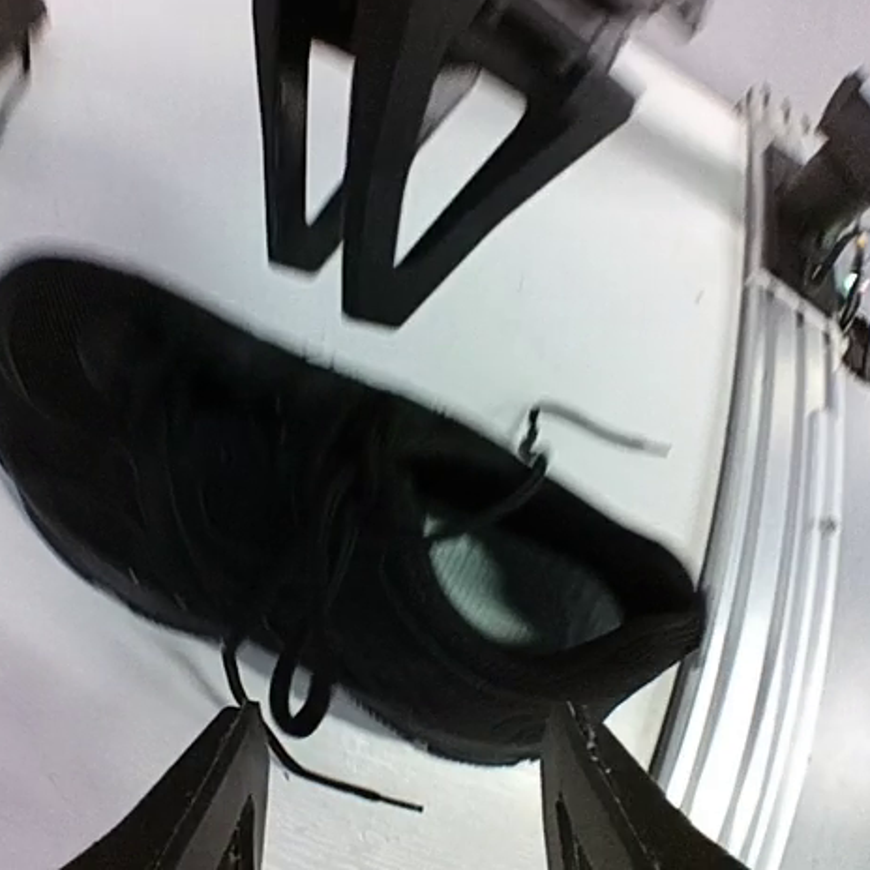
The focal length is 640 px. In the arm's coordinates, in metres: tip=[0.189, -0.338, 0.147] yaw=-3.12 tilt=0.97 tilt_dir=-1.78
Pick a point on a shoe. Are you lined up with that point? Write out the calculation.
Shoe: pixel (248, 494)
Going straight down, the gripper lands at: (300, 723)
Error right in the image ≈ -0.027 m
Error up in the image ≈ 0.062 m
Image right, in the arm's axes = (cos(yaw), sin(yaw)) = (cos(-3.12), sin(-3.12)) = (-1.000, -0.022)
Image up, in the arm's axes = (-sin(yaw), cos(yaw)) = (0.022, -1.000)
Move = error right × image right + error up × image up = -0.027 × (-1.000, -0.022) + 0.062 × (0.022, -1.000) = (0.028, -0.061) m
Goal = tip + move = (0.189, -0.338) + (0.028, -0.061) = (0.217, -0.399) m
Length of the move = √(0.028² + (-0.061)²) = 0.067 m
Lined up (within 0.02 m)? 0.067 ≥ 0.02, so no
